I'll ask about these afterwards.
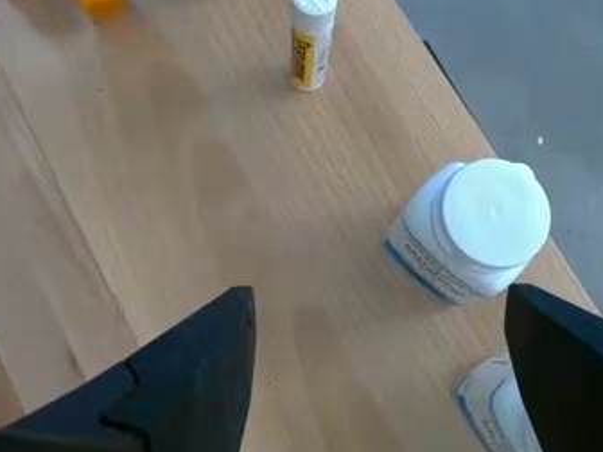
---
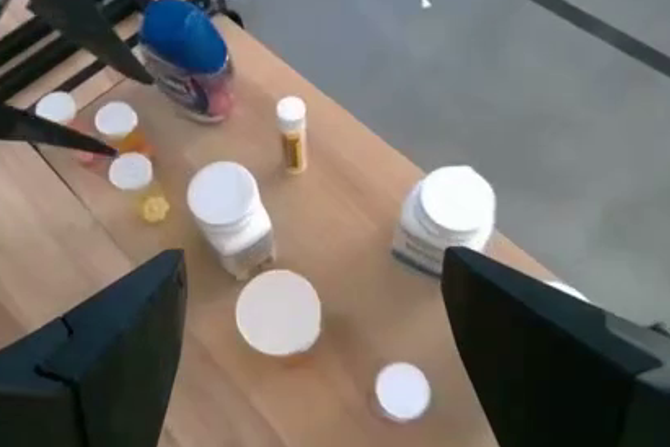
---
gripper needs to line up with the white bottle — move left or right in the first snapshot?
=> Right.
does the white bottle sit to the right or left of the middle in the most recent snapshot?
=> Left.
